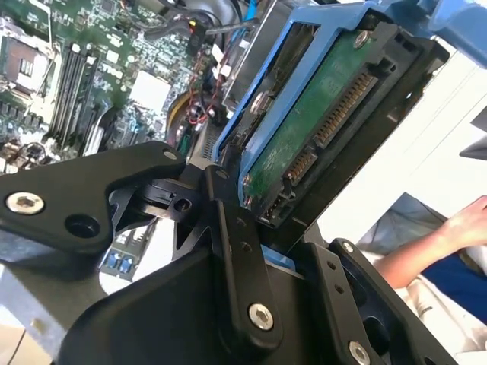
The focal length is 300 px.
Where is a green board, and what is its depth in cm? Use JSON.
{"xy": [344, 60], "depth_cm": 9.4}
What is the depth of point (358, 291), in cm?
10.6
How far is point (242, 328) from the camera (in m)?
0.061
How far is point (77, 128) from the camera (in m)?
0.450
